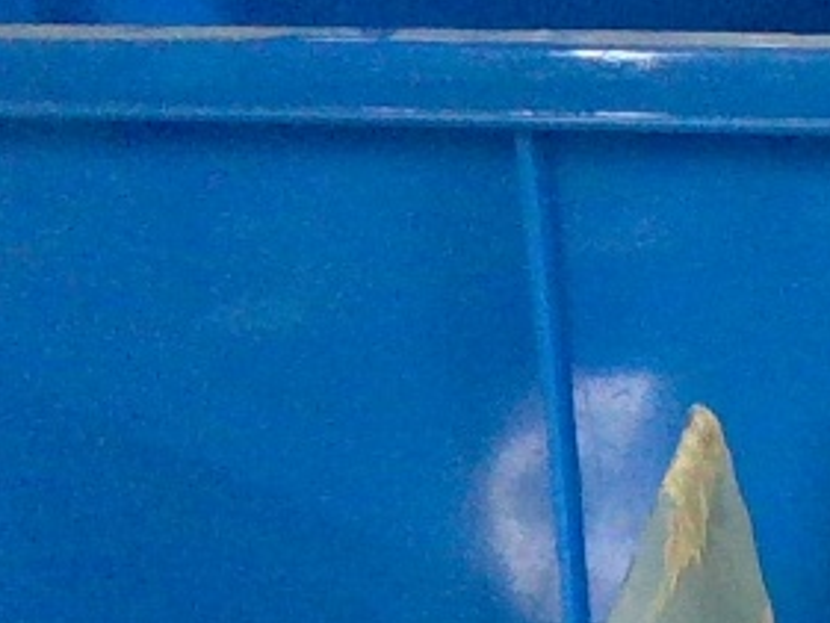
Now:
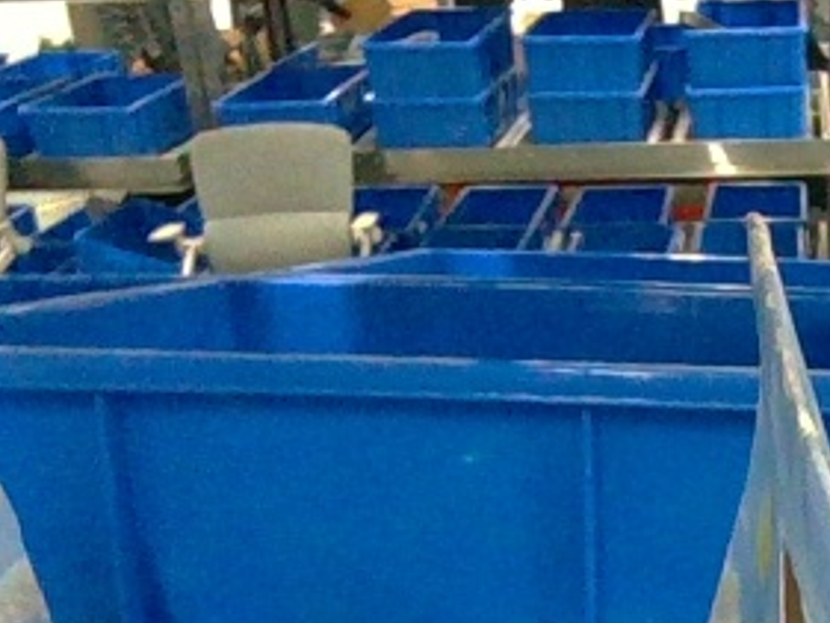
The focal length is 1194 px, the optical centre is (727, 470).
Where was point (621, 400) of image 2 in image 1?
[601, 116]
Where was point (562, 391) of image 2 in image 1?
[476, 95]
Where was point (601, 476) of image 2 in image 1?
[566, 268]
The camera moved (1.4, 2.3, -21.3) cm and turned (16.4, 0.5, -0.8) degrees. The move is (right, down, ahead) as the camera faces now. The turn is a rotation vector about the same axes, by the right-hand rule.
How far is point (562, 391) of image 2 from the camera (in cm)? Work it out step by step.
In image 1: (476, 95)
Lens distortion: small
With the camera's turn undone = (476, 95) rotated by (-16.4, -0.5, 0.8) degrees = (480, 445)
Disparity in x = 480 - 562 = -82 px
Pixels from centre = 480 - 727 = -247 px
Depth = (focal length * move right - pixels from centre * move ahead) / disparity = (1194 * 1.4 - (-247) * (-21.3)) / (-82) = (1671.6 - 5261.1) / (-82) = -3589.5 / (-82) = 43.8 cm
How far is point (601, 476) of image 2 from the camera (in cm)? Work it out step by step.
In image 1: (566, 268)
Lens distortion: small
With the camera's turn undone = (566, 268) rotated by (-16.4, -0.5, 0.8) degrees = (557, 610)
Disparity in y = 610 - 476 = 134 px
Pixels from centre = 610 - 470 = 140 px
Depth = (focal length * move down - pixels from centre * move ahead) / disparity = (1194 * 2.3 - 140 * (-21.3)) / 134 = (2746.2 - (-2982)) / 134 = 5728.2 / 134 = 42.7 cm
